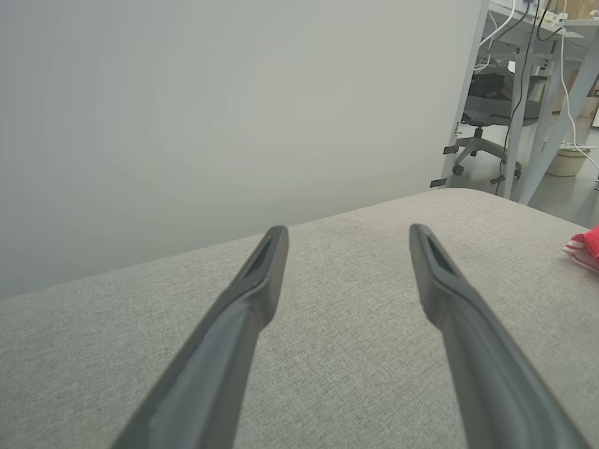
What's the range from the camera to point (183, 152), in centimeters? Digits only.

47.1

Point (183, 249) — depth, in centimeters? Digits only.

54.3

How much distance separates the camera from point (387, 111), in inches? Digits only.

23.3

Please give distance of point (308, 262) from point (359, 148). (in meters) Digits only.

0.372

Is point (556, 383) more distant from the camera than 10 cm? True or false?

true

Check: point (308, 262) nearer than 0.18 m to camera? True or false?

false

